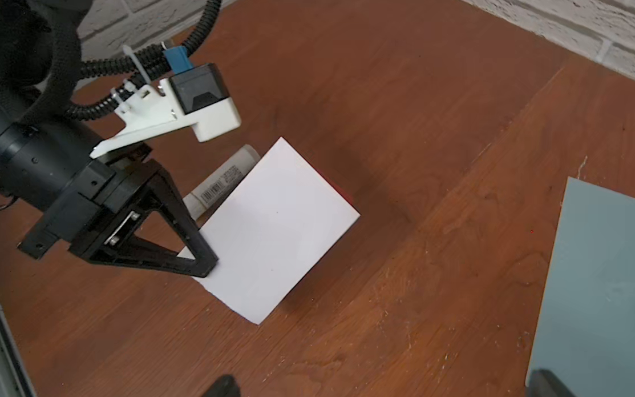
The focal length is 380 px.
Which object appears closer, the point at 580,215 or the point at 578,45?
the point at 580,215

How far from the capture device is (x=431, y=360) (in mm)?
334

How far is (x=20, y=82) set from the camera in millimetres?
255

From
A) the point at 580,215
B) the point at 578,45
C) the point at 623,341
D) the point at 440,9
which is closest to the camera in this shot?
the point at 623,341

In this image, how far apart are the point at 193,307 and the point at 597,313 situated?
382 millimetres

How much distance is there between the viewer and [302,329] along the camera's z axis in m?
0.373

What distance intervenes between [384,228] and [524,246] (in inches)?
5.70

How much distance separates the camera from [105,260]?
0.292m

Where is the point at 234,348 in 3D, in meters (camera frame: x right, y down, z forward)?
(-0.072, 0.126, 0.379)

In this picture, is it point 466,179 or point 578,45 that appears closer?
point 466,179

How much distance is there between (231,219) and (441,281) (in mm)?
203

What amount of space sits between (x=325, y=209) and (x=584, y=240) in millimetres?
273

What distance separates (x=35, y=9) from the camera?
0.221m

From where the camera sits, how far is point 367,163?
0.458m

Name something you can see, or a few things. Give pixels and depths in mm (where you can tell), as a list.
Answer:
- table (392, 76): 528 mm
- small white stick (225, 183)

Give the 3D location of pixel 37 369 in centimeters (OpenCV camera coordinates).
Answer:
(-24.8, 14.4, 41.0)

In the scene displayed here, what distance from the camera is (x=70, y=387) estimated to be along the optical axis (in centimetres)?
39.5

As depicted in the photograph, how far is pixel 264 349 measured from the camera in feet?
1.221
